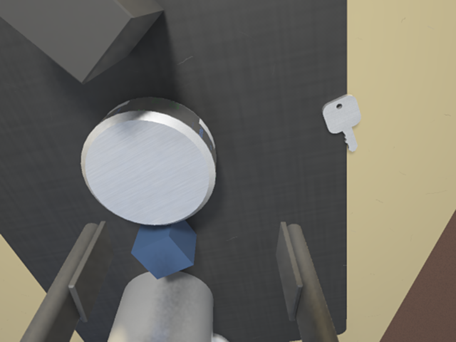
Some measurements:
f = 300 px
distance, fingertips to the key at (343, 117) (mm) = 137
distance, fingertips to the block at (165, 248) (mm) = 101
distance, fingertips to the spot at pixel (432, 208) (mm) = 224
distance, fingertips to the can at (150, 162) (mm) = 72
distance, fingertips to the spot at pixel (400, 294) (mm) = 281
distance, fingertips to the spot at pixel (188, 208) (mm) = 73
